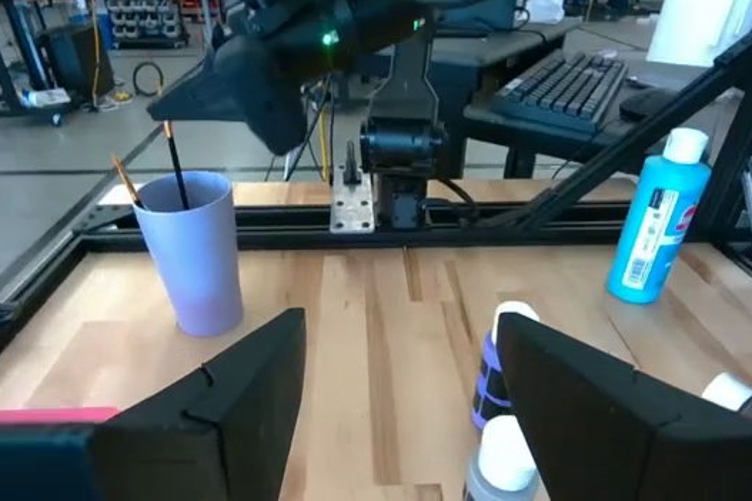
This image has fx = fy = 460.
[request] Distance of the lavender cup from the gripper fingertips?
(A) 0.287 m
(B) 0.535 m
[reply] A
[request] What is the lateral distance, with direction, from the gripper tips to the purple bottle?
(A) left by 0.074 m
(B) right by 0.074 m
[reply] B
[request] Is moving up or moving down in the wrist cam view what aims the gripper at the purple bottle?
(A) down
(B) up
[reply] A
